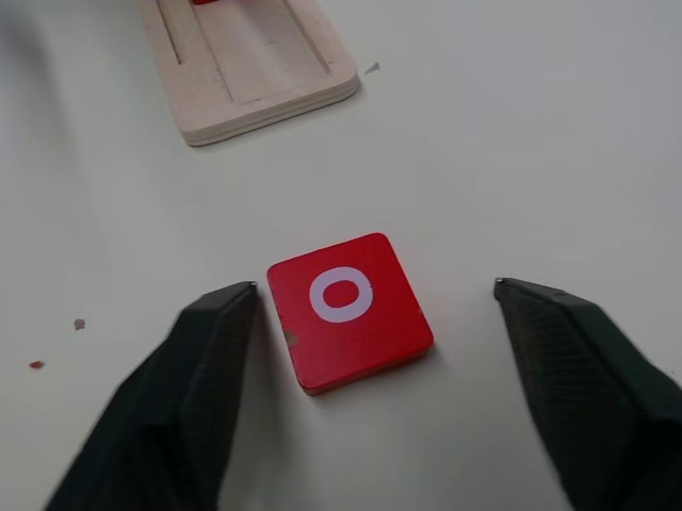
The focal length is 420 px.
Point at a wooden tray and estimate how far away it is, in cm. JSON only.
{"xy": [245, 64], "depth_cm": 14.7}
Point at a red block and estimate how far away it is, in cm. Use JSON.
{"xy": [354, 322], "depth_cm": 9.9}
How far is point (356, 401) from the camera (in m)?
0.10
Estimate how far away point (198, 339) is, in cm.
7.0
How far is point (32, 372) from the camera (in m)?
0.10
